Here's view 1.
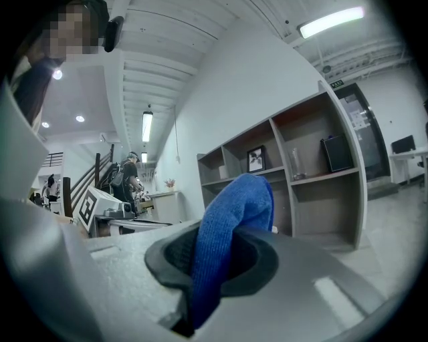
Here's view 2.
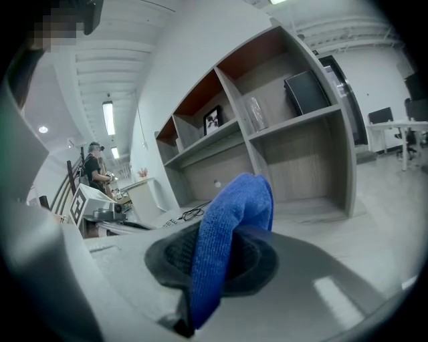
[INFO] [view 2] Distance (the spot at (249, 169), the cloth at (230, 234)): 0.39 m
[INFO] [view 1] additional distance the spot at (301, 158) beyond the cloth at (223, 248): 0.31 m
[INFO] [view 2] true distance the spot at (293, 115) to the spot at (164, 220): 0.81 m
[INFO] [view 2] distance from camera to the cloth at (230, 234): 0.07 m
